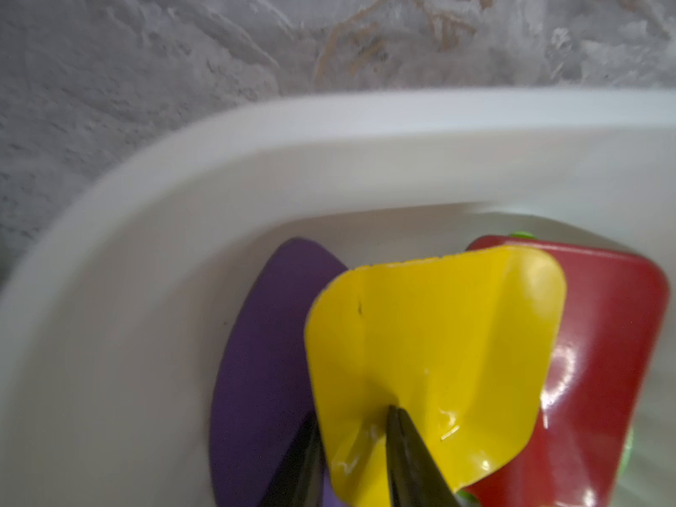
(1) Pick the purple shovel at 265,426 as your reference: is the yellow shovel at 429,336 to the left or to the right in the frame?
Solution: right
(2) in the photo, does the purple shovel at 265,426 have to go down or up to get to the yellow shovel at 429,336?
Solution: up
